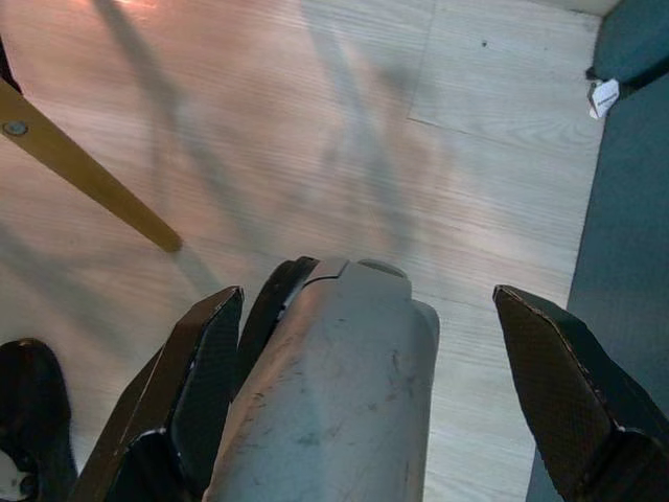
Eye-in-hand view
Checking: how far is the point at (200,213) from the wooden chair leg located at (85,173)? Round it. 20 centimetres
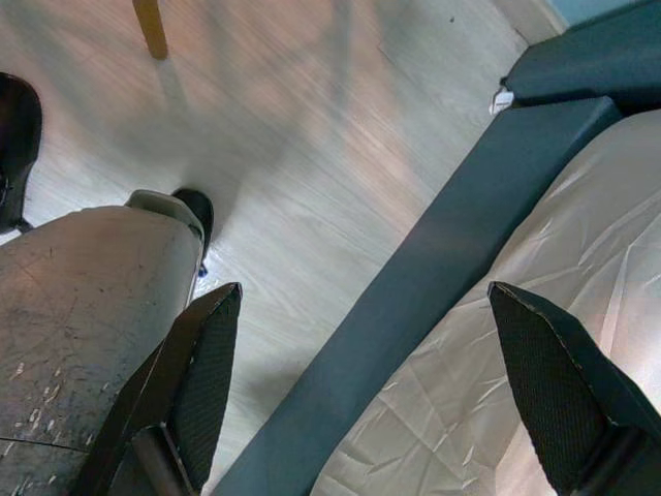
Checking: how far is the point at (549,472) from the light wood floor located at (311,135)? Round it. 62 centimetres
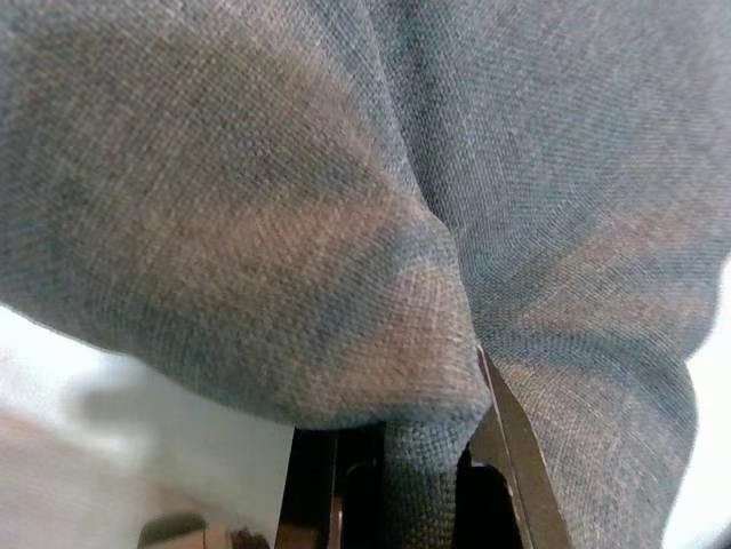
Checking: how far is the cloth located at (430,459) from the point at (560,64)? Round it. 7 centimetres
